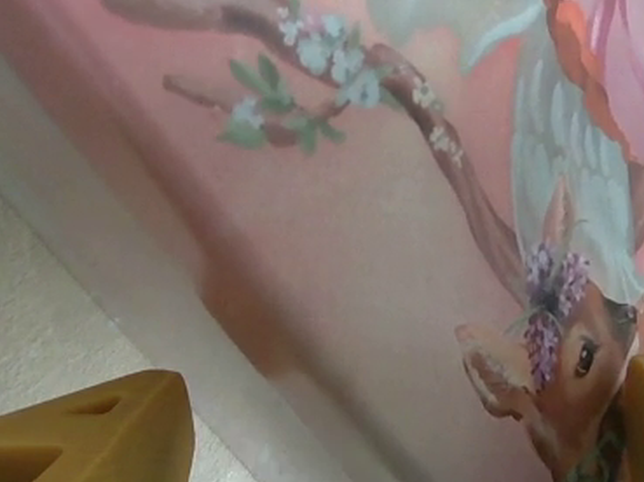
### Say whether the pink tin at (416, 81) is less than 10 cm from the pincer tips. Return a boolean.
true

